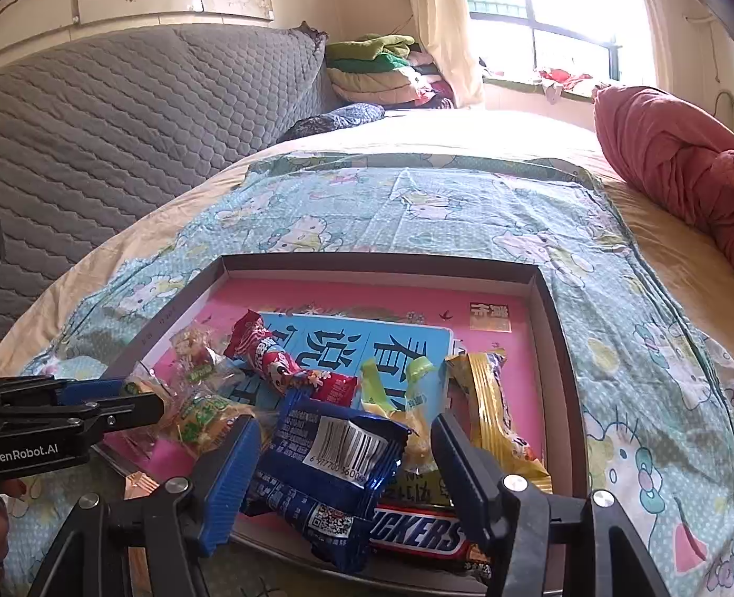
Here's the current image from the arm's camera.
**Question:** The surface at <226, 510> and the yellow wrapper at pixel <489, 410>: how much farther off is the second one in centimetres?
**Answer:** Roughly 6.1 centimeters

**Question:** The barcode at pixel <336, 457> and the grey quilted headboard at pixel <115, 125>: how much farther off is the second one in centimetres?
**Answer:** Roughly 39.7 centimeters

**Question:** The surface at <399, 366> and the surface at <82, 353>: how much farther off is the second one in centimetres?
**Answer:** Roughly 4.9 centimeters

**Question:** The surface at <562, 280> and the surface at <493, 213>: how much farther off is the second one in centimetres?
**Answer:** Roughly 12.1 centimeters

**Question:** The surface at <281, 317> and the surface at <294, 68>: how much farther off is the second one in centimetres?
**Answer:** Roughly 90.4 centimeters

